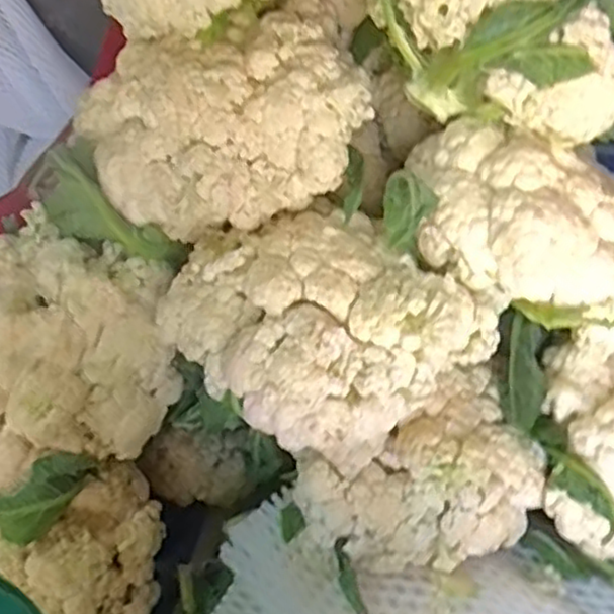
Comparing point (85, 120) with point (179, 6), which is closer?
point (179, 6)

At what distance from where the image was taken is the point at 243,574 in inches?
19.66

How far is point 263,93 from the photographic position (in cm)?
48.4

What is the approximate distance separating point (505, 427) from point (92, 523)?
0.29 metres

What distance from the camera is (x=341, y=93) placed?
0.48 meters

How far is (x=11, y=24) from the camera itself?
0.96 metres

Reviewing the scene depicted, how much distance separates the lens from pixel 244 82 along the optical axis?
0.48 metres

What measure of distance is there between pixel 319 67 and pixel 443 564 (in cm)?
34.1

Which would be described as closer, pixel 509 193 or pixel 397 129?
pixel 509 193

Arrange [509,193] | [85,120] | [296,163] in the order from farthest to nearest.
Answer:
1. [85,120]
2. [296,163]
3. [509,193]

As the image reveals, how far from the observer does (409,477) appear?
478mm

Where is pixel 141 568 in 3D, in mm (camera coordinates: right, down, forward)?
(-115, 181, 512)

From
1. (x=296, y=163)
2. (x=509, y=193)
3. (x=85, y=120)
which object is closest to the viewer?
(x=509, y=193)

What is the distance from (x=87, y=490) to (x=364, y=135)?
0.34 metres

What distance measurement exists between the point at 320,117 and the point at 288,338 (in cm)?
15.2

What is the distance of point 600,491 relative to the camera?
453 millimetres

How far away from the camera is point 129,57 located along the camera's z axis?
1.782 ft

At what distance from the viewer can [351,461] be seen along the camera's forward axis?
484 mm

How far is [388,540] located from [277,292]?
175mm

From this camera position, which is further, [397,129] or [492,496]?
[397,129]

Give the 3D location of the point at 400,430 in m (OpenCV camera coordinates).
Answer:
(0.063, 0.083, 0.495)

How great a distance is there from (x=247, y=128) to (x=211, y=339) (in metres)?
0.14

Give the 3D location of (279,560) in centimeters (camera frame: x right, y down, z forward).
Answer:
(-1.8, 16.9, 49.3)
